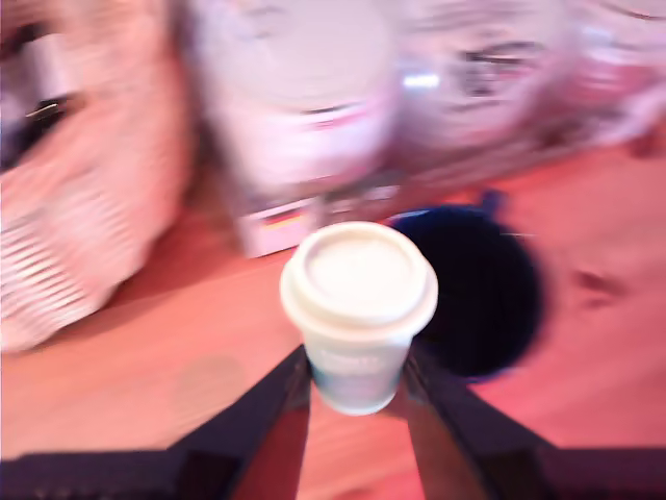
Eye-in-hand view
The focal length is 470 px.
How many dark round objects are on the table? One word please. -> One
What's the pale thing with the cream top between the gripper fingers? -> a small lidded cup
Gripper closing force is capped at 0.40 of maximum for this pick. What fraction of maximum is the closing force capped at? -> 0.40 of maximum
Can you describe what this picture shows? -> A blurry wrist-camera view of a gripper at a small cream-lidded cup above a reddish table, with a dark navy round object beside it and pale containers behind.
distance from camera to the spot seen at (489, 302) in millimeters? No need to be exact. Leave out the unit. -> 236
